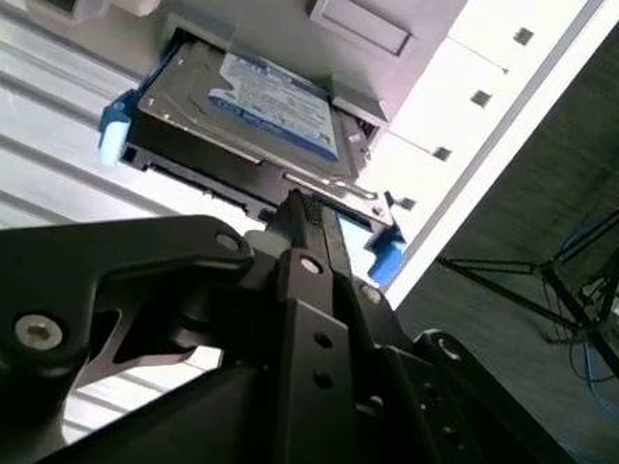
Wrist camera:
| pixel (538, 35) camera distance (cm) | 32.9 |
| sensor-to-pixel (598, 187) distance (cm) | 128.5 |
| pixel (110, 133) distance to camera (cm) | 17.4 |
